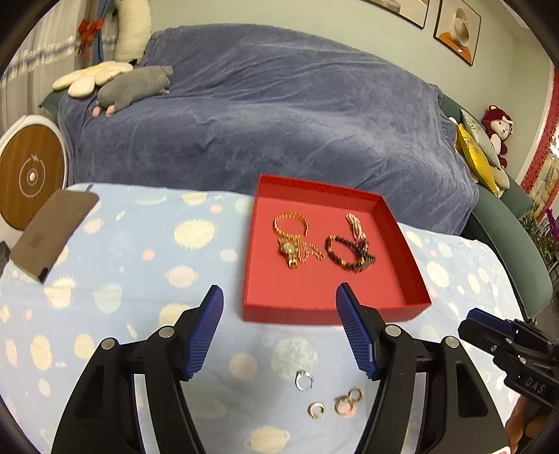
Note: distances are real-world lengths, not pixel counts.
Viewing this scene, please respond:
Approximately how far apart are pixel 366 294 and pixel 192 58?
1443 millimetres

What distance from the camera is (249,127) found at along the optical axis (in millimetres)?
701

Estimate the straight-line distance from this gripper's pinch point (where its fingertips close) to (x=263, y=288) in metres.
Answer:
0.142

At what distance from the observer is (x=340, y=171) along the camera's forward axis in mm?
772

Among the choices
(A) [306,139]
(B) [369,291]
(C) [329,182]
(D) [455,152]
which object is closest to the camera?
(B) [369,291]

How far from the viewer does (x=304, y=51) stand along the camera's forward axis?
0.862 meters

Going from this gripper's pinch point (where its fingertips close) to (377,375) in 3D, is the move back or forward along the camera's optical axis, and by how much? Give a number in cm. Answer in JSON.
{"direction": "back", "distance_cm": 7.1}

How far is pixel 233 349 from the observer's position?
205 millimetres

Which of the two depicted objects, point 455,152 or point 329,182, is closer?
point 329,182

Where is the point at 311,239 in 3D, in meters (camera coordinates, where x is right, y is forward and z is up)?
(0.049, 0.343, -0.008)

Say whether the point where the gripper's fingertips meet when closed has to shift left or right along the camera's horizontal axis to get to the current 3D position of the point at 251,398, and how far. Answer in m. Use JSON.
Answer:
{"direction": "left", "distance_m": 0.029}

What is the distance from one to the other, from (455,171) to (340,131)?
744 millimetres

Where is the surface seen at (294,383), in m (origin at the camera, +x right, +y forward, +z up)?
(0.015, 0.189, -0.156)

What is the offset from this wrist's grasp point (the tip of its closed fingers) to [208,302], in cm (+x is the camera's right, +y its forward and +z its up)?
(-3.5, -3.3, 0.2)

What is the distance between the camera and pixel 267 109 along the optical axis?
825 mm

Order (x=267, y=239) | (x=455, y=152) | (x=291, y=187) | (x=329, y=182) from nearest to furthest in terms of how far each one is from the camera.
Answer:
(x=267, y=239)
(x=291, y=187)
(x=329, y=182)
(x=455, y=152)

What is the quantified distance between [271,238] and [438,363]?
28.9 cm

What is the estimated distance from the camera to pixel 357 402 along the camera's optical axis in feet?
0.581

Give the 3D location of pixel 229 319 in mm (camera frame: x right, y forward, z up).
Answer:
(-59, 228, -96)

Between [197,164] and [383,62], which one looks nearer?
[197,164]

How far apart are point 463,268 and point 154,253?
2.012ft

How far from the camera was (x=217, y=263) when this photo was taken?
0.278m

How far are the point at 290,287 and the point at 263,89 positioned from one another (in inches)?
39.56

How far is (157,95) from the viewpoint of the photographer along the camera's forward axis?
0.825m

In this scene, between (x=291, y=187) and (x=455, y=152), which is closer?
(x=291, y=187)

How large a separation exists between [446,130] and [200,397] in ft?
5.672

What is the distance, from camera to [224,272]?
0.891 feet
